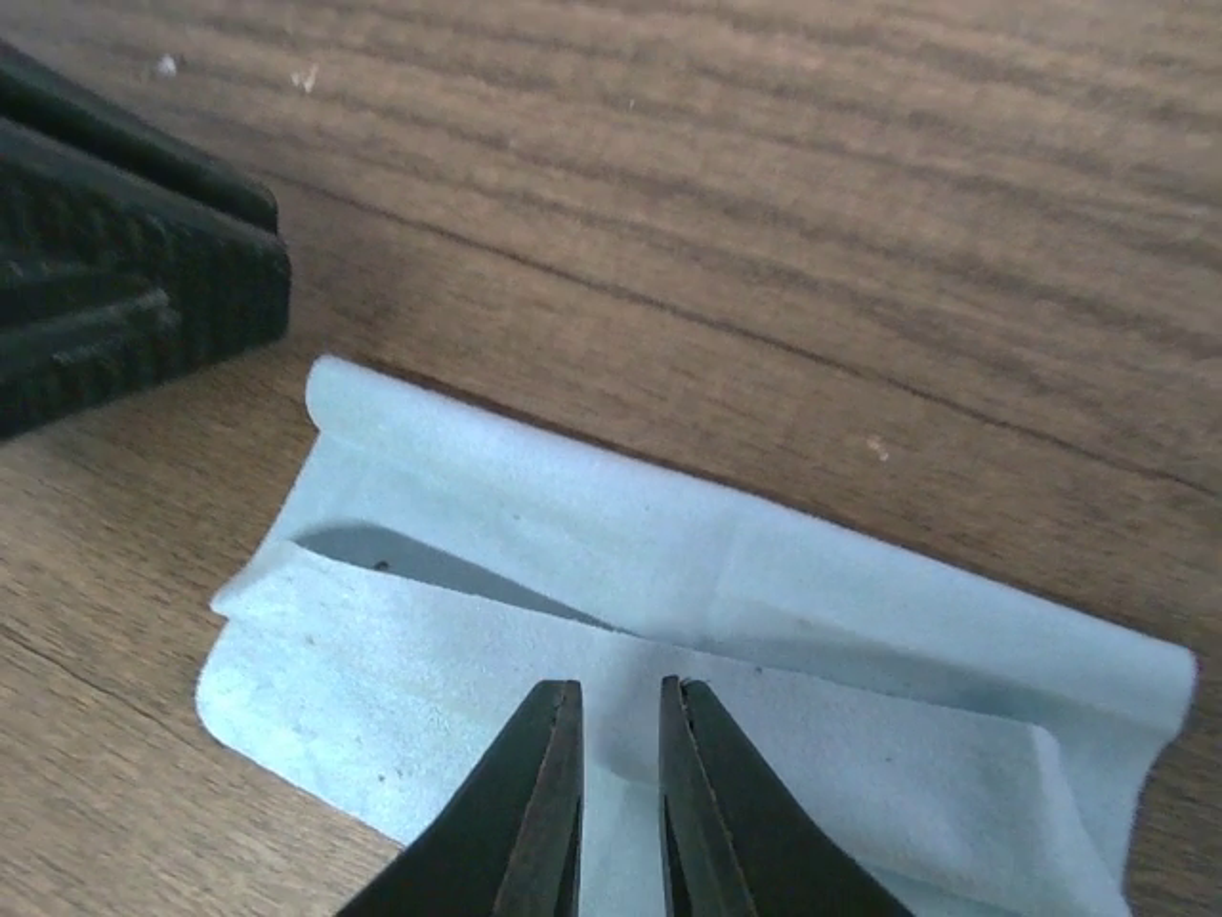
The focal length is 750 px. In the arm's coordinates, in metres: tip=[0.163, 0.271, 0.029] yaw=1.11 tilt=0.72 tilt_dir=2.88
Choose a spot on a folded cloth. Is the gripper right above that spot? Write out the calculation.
Folded cloth: at (764, 574)
Spot straight below the gripper: (633, 720)
Error right in the image: about 0.019 m
Error up in the image: about 0.021 m
Image right, in the arm's axes = (cos(yaw), sin(yaw)) = (cos(1.11), sin(1.11)) = (0.445, 0.896)
Image up, in the arm's axes = (-sin(yaw), cos(yaw)) = (-0.896, 0.445)
Move = error right * image right + error up * image up = 0.019 * (0.445, 0.896) + 0.021 * (-0.896, 0.445) = (-0.010, 0.026) m
New position = tip + move = (0.163, 0.271) + (-0.010, 0.026) = (0.153, 0.297) m
Length of the move = sqrt((-0.010)^2 + 0.026^2) = 0.028 m
Lined up (within 0.02 m)? 0.028 >= 0.02, so no
